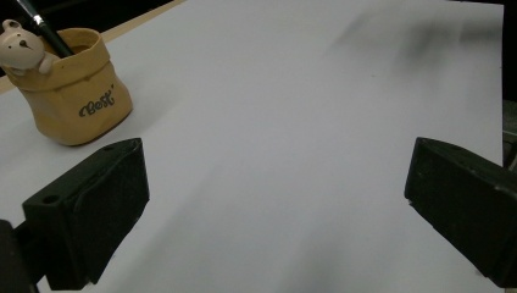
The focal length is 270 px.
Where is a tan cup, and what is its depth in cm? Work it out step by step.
Location: (78, 98)
Edges: (32, 111), (112, 65)
Size in pixels = √((112 − 32)² + (111 − 65)²) = 92 px
Actual size ≈ 7.5 cm
Depth = focal length × actual size ÷ size in pixels = 270 × 7.5 ÷ 92 = 22.0 cm
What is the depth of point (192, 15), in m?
0.46
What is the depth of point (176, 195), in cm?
20.0
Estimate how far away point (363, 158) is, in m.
0.22
